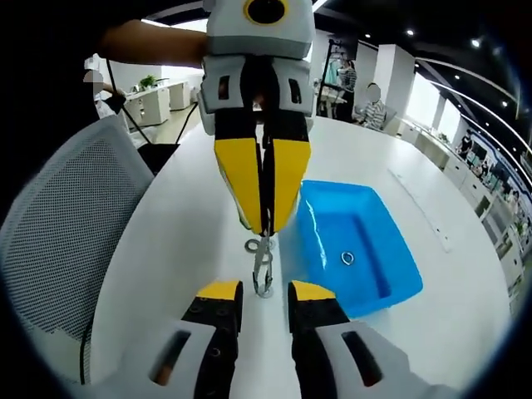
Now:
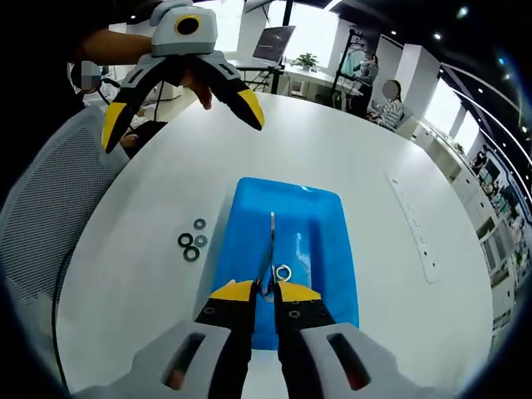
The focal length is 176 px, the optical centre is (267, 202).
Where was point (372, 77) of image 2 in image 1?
[353, 83]
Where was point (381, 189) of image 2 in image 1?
[391, 183]
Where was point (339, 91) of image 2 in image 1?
[324, 101]
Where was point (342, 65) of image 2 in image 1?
[325, 75]
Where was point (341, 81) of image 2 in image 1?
[326, 91]
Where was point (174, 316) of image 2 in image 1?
[264, 322]
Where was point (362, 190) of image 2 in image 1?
[377, 186]
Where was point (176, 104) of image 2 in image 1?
[164, 128]
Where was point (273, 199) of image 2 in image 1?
[324, 197]
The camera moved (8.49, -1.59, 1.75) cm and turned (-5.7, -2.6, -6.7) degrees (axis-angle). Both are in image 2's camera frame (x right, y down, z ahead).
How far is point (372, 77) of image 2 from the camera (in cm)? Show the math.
Same point in image 1: (353, 83)
Lens distortion: too large to triangulate
Depth by eye ≈ 141.4 cm
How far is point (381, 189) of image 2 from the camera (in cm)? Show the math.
Same point in image 1: (391, 183)
Lens distortion: too large to triangulate
Depth by eye ≈ 32.3 cm
